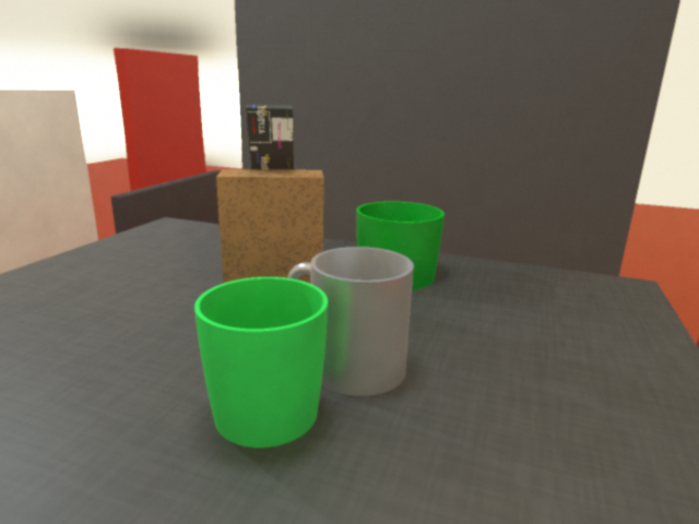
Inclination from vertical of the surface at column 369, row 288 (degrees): 0
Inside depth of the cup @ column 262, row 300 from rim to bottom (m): 0.087
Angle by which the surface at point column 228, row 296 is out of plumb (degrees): 1
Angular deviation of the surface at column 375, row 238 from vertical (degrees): 3
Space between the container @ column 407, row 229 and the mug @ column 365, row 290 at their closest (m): 0.132
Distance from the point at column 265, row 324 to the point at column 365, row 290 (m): 0.084
